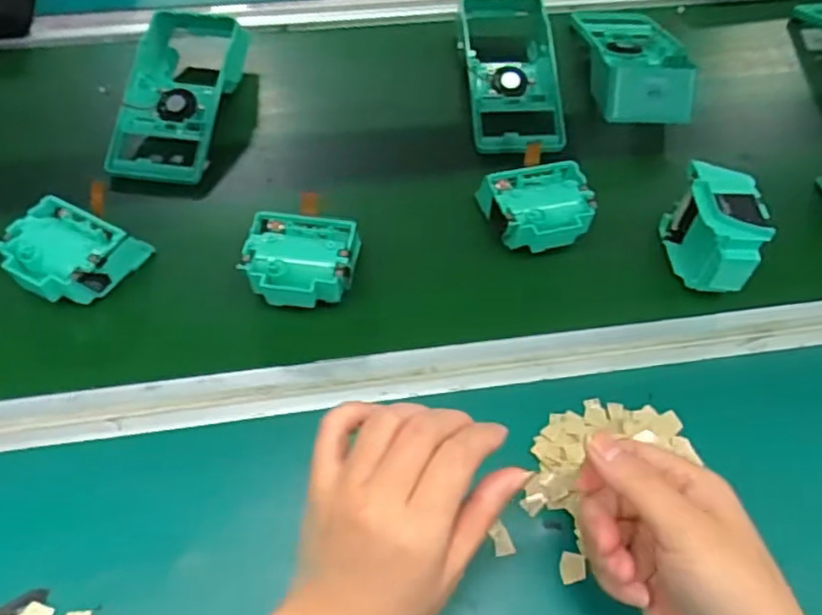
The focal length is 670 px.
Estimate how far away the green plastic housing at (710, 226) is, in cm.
48.7
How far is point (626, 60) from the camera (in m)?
0.603
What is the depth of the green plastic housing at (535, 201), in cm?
51.7
